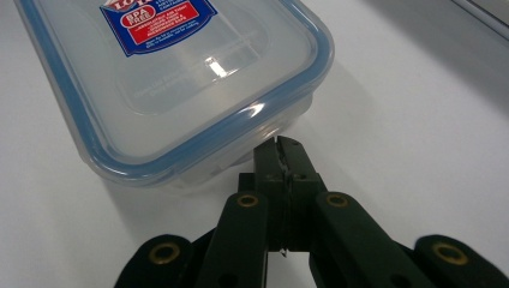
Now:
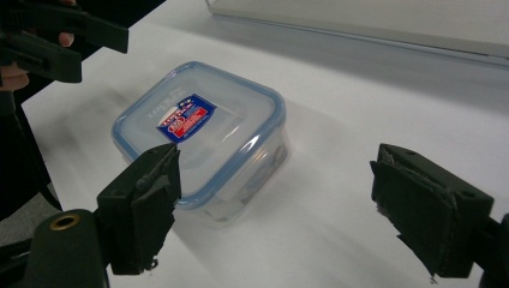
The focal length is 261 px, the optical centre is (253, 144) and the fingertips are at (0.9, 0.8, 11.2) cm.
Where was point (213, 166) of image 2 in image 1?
[187, 122]
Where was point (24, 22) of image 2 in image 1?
out of view
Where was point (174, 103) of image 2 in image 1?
out of view
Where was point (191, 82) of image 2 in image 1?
out of view
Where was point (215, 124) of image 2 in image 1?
[208, 43]
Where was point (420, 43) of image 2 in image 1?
out of view
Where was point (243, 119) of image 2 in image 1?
[255, 57]
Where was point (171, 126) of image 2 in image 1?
[127, 16]
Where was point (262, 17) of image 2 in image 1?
out of view
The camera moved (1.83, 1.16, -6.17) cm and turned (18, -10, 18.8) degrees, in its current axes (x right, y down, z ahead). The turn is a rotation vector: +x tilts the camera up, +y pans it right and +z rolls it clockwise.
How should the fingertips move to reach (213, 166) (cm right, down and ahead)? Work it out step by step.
In image 1: (187, 122)
Lens distortion: small
With the camera's turn undone = (187, 122) rotated by (-18, 10, -18.8) degrees = (242, 219)
Disparity in y = 219 − 166 = 53 px
Pixels from centre = 219 − 144 = 75 px
Depth = (focal length × move down − pixels from centre × move ahead) / disparity = (261 × 1.16 − 75 × (-6.17)) / 53 = (302.76 − (-462.75)) / 53 = 765.51 / 53 = 14.4 cm
Right of the camera = (x − centre x) × depth / focal length = (213 − 253) × 14.4 / 261 = -2.2 cm
Down from the camera = (y − centre y) × depth / focal length = (166 − 144) × 14.4 / 261 = 1.2 cm
From the fingertips = (right, down, depth) − fingertips = (-2.2, 1.2, 14.4) − (0.9, 0.8, 11.2) = (-3.1, 0.4, 3.2) cm
Between the fingers? no
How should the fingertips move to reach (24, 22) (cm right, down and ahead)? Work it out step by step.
In image 1: out of view, so can't triangulate
Depth by eye ≈ 21.5 cm
Right of the camera ≈ -19.0 cm
Down from the camera ≈ -10.2 cm
From the fingertips = (right, down, depth) − fingertips = (-19.0, -10.2, 21.5) − (0.9, 0.8, 11.2) = (-19.9, -11.0, 10.3) cm
Between the fingers? no
